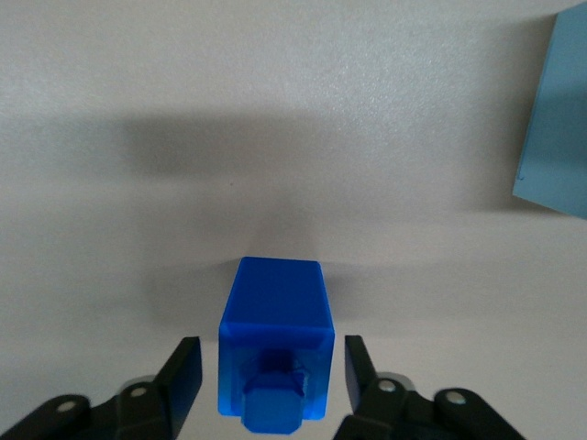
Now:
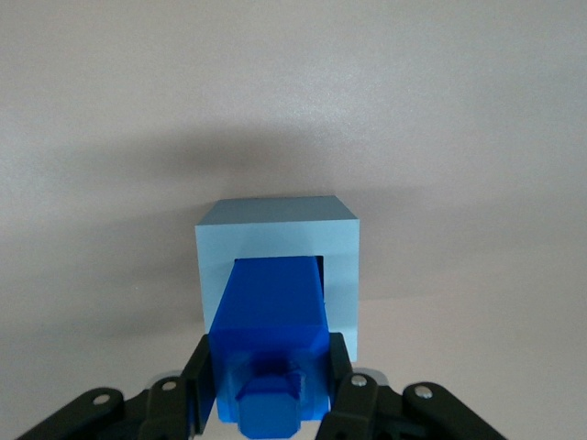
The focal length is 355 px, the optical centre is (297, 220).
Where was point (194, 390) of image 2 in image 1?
on the gripper
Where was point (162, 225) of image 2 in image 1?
[455, 50]
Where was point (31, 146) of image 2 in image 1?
out of view
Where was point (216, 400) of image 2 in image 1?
on the gripper
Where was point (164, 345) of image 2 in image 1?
[399, 244]
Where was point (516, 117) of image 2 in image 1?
out of view
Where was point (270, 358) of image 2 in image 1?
moved
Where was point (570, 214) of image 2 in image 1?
out of view
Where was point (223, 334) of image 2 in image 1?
moved
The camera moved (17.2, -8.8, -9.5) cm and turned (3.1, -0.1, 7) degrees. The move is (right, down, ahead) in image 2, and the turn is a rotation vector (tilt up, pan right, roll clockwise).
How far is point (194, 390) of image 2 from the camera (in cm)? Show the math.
Same point in image 1: it moves with the camera, so can't triangulate
Depth by eye: about 11.4 cm
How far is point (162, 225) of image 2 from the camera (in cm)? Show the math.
Same point in image 1: (455, 50)
Lens distortion: small
With the camera's turn undone = (455, 50) rotated by (-3.1, 0.1, -7) degrees = (432, 56)
Disparity in x = 432 - 162 = 270 px
Pixels from centre = 432 - 297 = 135 px
Depth = (focal length * move right - pixels from centre * move ahead) / disparity = (355 * 17.2 - 135 * (-9.5)) / 270 = (6106 - (-1282.5)) / 270 = 7388.5 / 270 = 27.4 cm
